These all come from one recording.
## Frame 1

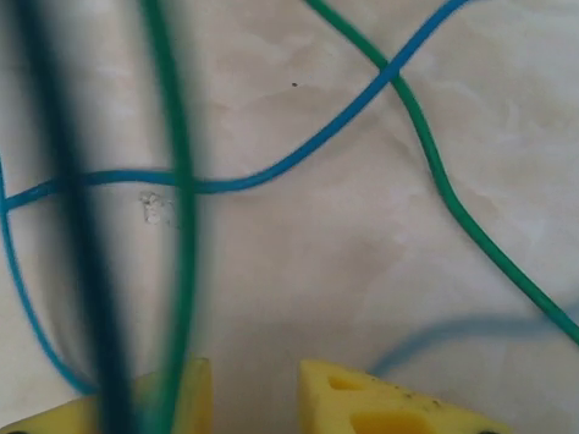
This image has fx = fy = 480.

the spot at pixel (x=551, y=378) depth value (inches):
4.3
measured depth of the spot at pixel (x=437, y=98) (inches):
4.9
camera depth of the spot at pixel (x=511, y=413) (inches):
4.2
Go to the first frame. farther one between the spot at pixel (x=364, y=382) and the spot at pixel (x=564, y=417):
spot at pixel (x=564, y=417)
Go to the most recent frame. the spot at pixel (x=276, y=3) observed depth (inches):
5.0
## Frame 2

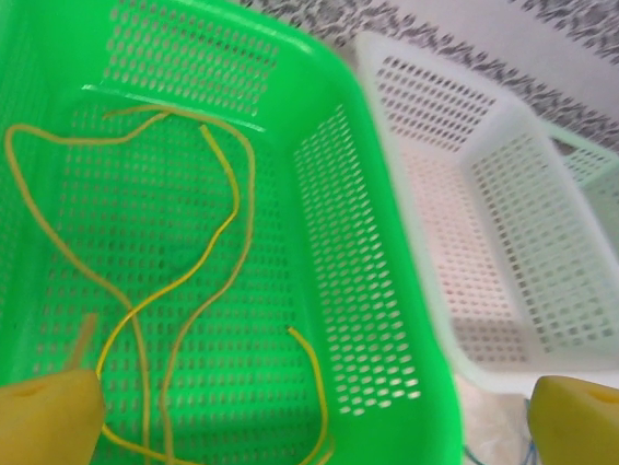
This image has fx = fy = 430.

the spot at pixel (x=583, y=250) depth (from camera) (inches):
17.0
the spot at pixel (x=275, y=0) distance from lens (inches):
18.6
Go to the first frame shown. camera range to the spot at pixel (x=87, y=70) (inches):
4.7
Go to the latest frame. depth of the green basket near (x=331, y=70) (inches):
15.0
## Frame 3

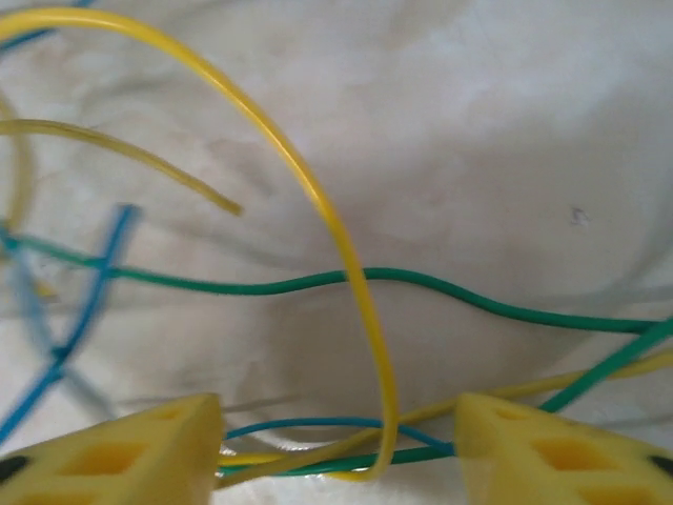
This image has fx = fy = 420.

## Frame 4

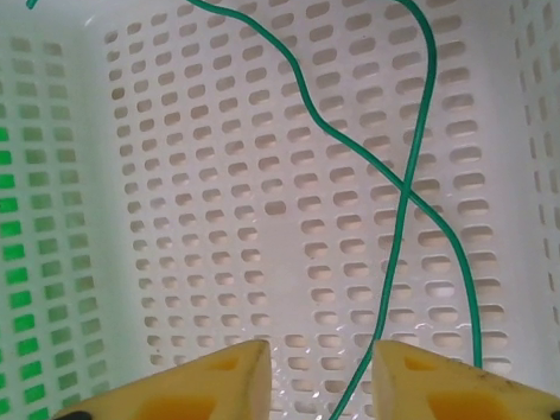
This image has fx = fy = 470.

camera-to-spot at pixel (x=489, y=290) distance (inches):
6.4
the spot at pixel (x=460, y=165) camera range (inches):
6.4
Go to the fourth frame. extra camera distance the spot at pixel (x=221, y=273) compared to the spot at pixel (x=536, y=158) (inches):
3.3
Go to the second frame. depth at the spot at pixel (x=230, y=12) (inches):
13.6
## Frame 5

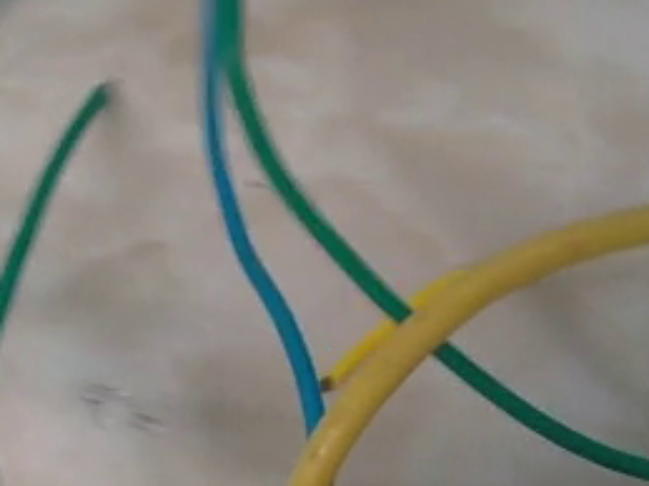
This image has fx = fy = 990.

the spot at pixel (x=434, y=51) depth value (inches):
6.8
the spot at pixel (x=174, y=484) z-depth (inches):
6.4
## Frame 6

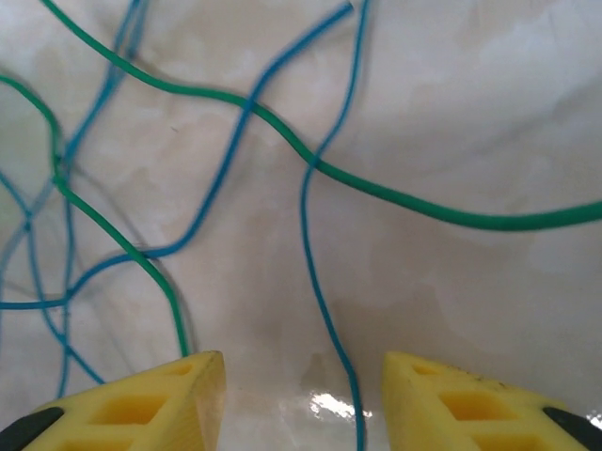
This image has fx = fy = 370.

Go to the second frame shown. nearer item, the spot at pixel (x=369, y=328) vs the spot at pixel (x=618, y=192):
spot at pixel (x=369, y=328)
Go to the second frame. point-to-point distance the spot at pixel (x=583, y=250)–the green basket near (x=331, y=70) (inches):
12.2
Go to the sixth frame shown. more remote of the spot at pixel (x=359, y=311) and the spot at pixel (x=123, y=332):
spot at pixel (x=123, y=332)
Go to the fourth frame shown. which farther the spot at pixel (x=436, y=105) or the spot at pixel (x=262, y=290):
spot at pixel (x=262, y=290)
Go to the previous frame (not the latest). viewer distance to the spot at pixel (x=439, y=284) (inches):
6.4
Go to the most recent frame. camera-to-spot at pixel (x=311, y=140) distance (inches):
4.3
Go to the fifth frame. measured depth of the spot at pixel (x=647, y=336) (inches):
6.0
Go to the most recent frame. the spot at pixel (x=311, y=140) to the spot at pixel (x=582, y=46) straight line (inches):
2.6
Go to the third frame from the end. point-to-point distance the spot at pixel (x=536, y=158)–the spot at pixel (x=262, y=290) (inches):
4.8
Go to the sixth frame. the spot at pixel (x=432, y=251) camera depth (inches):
3.8
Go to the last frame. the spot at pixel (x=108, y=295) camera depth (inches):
5.6
